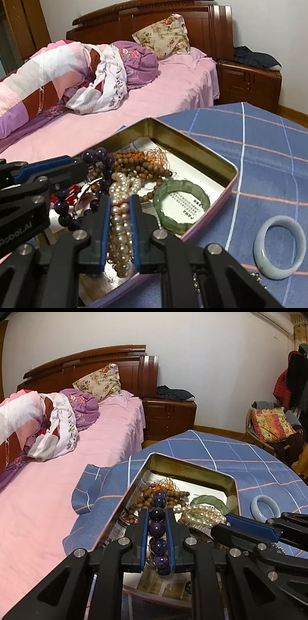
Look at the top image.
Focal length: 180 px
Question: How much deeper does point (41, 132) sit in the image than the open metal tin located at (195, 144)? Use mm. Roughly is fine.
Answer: 426mm

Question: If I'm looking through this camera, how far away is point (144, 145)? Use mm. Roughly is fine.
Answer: 269mm

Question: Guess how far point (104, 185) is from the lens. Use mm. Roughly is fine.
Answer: 162mm

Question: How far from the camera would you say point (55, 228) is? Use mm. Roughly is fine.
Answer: 167mm

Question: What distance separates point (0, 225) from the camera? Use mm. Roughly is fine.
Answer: 53mm

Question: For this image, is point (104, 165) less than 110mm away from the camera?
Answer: Nope

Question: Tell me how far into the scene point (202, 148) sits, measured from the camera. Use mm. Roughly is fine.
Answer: 205mm

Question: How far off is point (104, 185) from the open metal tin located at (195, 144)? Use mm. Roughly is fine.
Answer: 116mm

